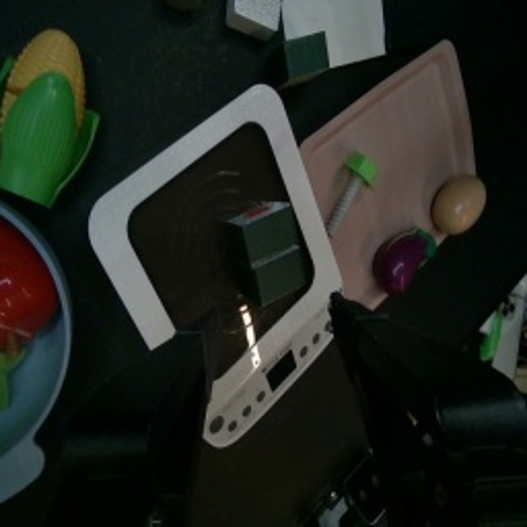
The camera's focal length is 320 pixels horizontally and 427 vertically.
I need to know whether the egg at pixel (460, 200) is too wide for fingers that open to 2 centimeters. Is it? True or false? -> True.
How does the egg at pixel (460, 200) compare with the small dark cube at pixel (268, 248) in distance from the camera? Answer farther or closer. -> Farther.
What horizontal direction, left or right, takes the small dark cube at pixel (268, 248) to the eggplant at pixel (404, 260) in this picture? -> Right.
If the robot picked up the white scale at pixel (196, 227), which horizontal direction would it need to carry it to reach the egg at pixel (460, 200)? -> Right.
